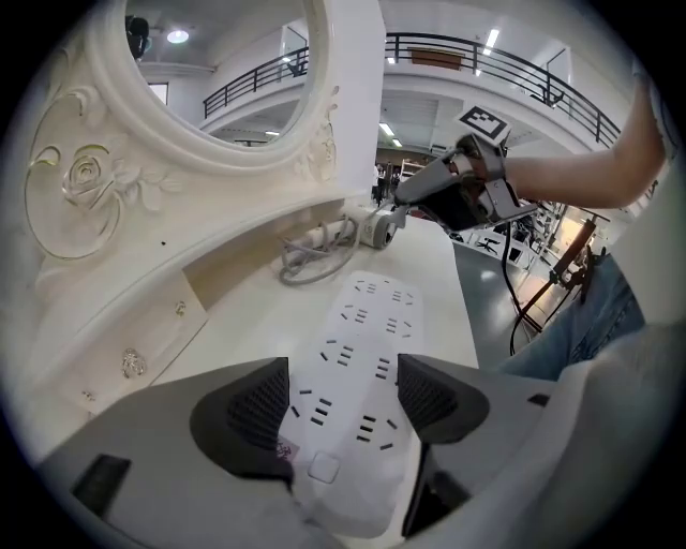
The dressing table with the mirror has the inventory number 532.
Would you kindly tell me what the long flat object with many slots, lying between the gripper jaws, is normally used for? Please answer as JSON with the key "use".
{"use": "supplying electricity to several plugged-in devices"}

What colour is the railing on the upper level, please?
Black

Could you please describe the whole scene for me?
A white dressing table with carved floral decoration and a mirror stands in a large indoor space with a railed upper level. A long white power strip lies on the tabletop between the dark jaws of a gripper, and a second gripper near a person's arm is by a white object with a grey cable. The person is wearing blue jeans.

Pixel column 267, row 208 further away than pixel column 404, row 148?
no

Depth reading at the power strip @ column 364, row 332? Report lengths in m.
about 0.116 metres

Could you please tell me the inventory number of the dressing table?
532

